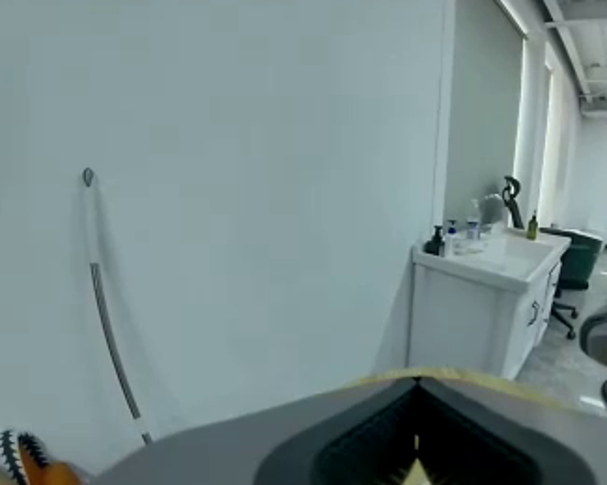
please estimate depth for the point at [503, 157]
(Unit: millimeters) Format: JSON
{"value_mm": 1691}
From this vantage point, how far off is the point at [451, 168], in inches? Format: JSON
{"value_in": 53.7}
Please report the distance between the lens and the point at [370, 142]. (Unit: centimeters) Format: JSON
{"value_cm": 88.7}
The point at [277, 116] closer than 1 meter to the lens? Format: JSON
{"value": true}
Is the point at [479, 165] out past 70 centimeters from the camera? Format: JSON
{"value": true}
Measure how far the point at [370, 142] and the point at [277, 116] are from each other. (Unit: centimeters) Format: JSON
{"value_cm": 32.5}
